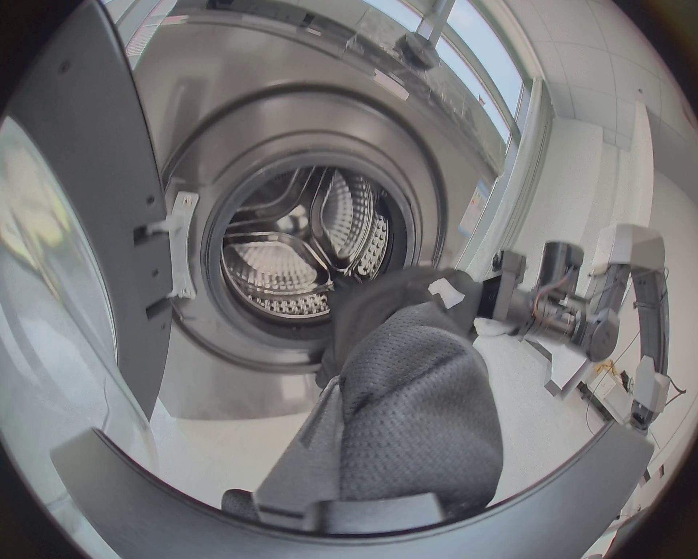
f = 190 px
Prompt: Which one is more distant from the lens: the spot at pixel (x=388, y=167) or the spot at pixel (x=499, y=209)?
A. the spot at pixel (x=388, y=167)
B. the spot at pixel (x=499, y=209)
Response: B.

Prompt: Give me the depth of the spot at pixel (x=219, y=310).
A. 22.4 cm
B. 2.2 cm
C. 4.7 cm
D. 10.3 cm
Response: A.

Prompt: Give an estimate of the distance between the spot at pixel (x=215, y=306) and the spot at pixel (x=268, y=170).
A. 9.4 cm
B. 18.3 cm
Response: B.

Prompt: Based on this photo, what's the distance between the spot at pixel (x=219, y=310) and the spot at pixel (x=499, y=209)?
A. 134.0 cm
B. 210.1 cm
Response: B.

Prompt: how far away is the spot at pixel (x=192, y=177) from the camera in this shot
A. 7.9 cm
B. 14.2 cm
Response: B.

Prompt: What's the range from the camera to the spot at pixel (x=268, y=170)?
A. 16.8 cm
B. 35.4 cm
Response: A.

Prompt: Which is more close to camera, the spot at pixel (x=215, y=306) or the spot at pixel (x=258, y=428)?
A. the spot at pixel (x=258, y=428)
B. the spot at pixel (x=215, y=306)
Response: B.

Prompt: How far is the spot at pixel (x=192, y=177) located from the spot at pixel (x=388, y=167)?
A. 3.8 cm
B. 6.9 cm
C. 12.6 cm
D. 23.1 cm
Response: D.

